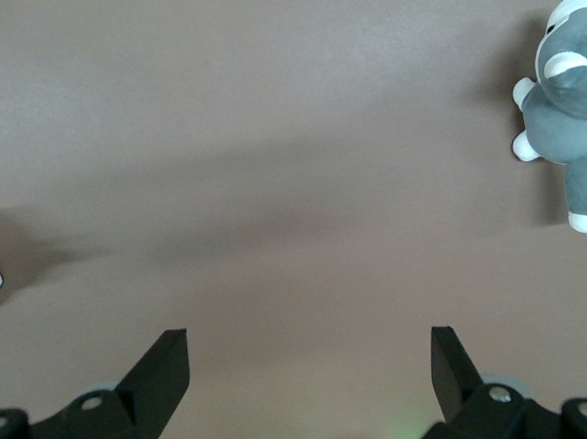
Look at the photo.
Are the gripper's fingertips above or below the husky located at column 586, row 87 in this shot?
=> The gripper's fingertips appear below the husky located at column 586, row 87 in the shot.
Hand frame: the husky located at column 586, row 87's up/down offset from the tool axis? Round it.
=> In the gripper's frame, the husky located at column 586, row 87's up/down displacement from the approach line is 13 cm up.
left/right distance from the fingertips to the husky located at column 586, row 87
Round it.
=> With respect to the gripper tips, the lateral displacement of the husky located at column 586, row 87 is 26 cm right.
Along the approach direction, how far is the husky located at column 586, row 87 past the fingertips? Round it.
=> Measured along the approach axis, the fingertips are short of the husky located at column 586, row 87 by 26 cm.
